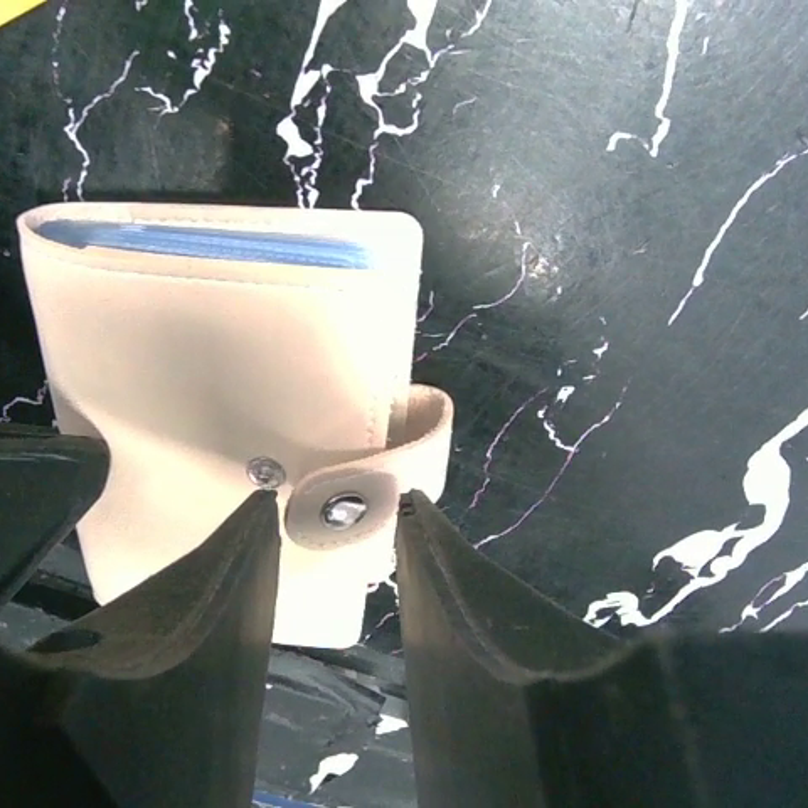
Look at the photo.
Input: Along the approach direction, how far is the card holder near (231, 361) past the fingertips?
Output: 0.9 inches
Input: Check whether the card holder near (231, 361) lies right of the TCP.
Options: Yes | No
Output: No
